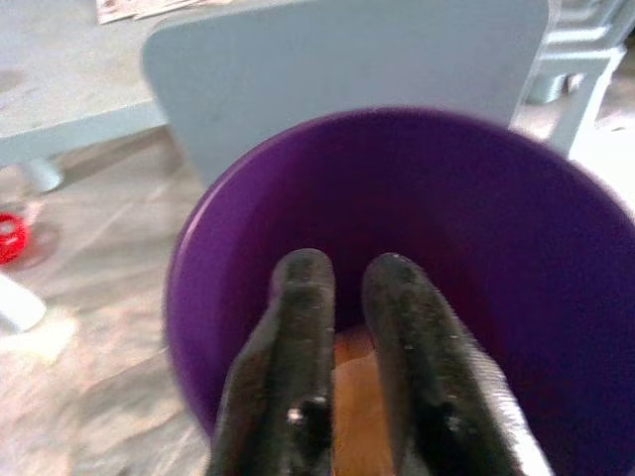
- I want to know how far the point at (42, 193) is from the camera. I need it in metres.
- Maybe 1.128 metres.
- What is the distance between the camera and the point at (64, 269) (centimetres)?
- About 96.9 centimetres from the camera.
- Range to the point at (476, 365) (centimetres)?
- I'd estimate 6.2 centimetres.
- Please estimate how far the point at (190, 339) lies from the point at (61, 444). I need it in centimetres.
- Estimated: 73.3 centimetres.
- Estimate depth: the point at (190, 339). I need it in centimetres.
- It's 23.5 centimetres away.
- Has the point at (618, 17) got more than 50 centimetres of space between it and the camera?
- yes
